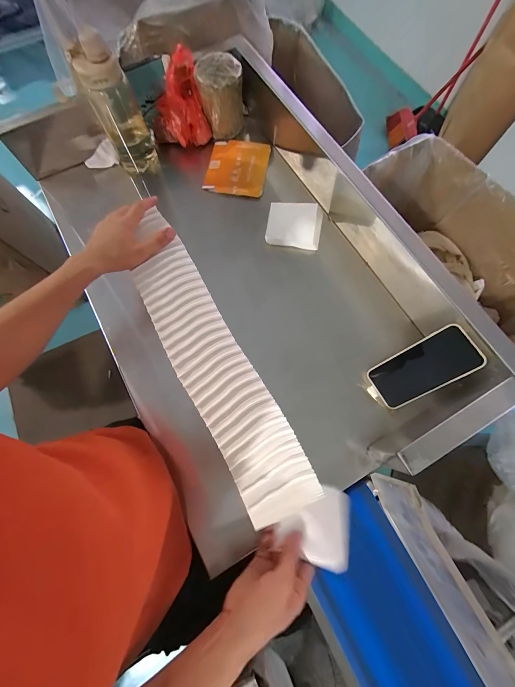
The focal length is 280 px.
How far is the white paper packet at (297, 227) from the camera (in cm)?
54.1
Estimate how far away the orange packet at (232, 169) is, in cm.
59.4
